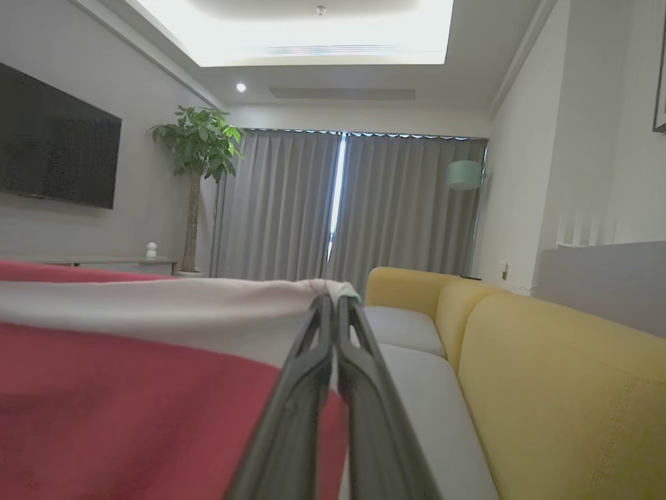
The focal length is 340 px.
Input: At what distance from the camera does the yellow sofa located at (581, 389) appear? I need it in feet.
Output: Approximately 1.6 feet.
Input: At what distance from the camera does the point at (265, 24) appear? I need it in feet.
Output: Approximately 9.3 feet.
Input: At what distance from the camera does the point at (274, 134) appear? I need it in feet.
Output: Approximately 13.2 feet.
Input: At what distance from the camera does the point at (27, 109) appear? I need it in feet.
Output: Approximately 6.6 feet.
Input: At what distance from the camera does the point at (522, 264) appear? I need it in feet.
Output: Approximately 6.0 feet.
Input: At what distance from the camera does the point at (470, 145) appear? I need it in feet.
Output: Approximately 11.7 feet.
